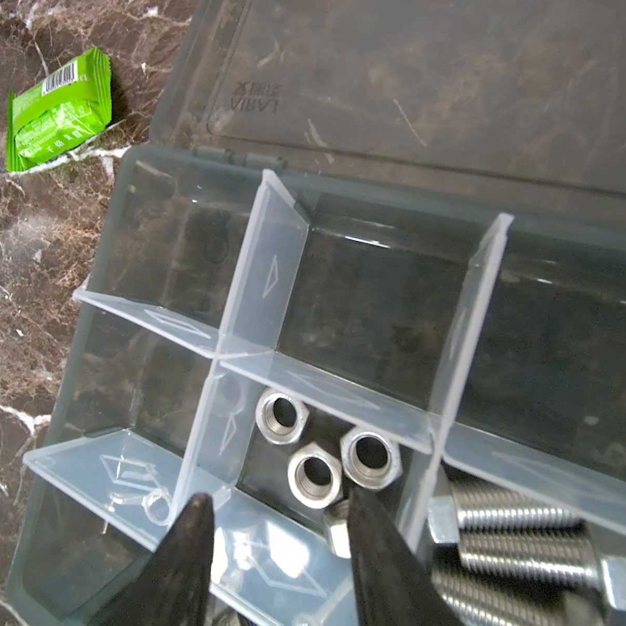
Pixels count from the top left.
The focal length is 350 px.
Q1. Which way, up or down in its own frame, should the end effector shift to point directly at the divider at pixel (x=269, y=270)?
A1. up

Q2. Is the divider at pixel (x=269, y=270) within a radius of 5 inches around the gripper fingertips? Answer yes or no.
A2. yes

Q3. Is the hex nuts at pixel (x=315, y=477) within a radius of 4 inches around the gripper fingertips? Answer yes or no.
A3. yes

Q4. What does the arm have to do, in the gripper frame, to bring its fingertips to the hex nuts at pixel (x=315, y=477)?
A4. right: 0.6 inches / down: 1.8 inches / forward: 1.9 inches

